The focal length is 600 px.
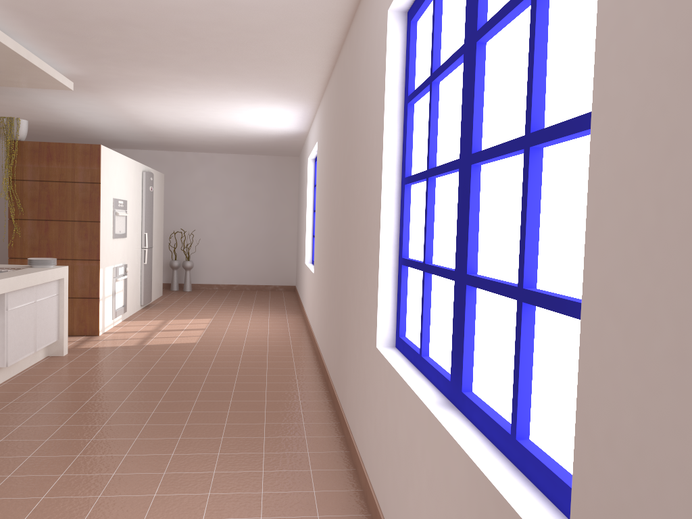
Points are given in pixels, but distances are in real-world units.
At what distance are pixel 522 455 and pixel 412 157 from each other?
1.49m

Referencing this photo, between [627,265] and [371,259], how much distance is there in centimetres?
202

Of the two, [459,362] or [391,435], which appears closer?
[459,362]

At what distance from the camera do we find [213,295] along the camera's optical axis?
33.2ft

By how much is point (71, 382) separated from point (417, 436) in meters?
3.49

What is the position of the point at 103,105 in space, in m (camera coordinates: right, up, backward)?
(-2.72, 1.72, -6.71)

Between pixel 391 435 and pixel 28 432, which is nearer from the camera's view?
pixel 391 435

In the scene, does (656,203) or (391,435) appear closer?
(656,203)

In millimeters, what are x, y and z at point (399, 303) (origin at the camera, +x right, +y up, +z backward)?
(230, -189, -2561)

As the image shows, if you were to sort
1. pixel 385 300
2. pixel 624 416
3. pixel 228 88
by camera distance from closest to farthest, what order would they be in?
pixel 624 416 < pixel 385 300 < pixel 228 88

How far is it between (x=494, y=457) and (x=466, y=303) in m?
0.46

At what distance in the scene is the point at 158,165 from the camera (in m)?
10.8

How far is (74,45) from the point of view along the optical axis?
4.41 m

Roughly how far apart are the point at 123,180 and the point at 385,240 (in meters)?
5.46

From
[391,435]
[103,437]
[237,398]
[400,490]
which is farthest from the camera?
[237,398]

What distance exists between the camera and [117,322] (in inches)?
277

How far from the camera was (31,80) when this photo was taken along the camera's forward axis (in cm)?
496

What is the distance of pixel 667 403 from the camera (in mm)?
697

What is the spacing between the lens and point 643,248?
2.45 ft

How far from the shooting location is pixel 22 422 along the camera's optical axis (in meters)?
3.59

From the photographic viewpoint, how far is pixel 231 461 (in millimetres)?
3094

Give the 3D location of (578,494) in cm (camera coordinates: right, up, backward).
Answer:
(35, -35, -89)

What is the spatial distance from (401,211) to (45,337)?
12.3 ft
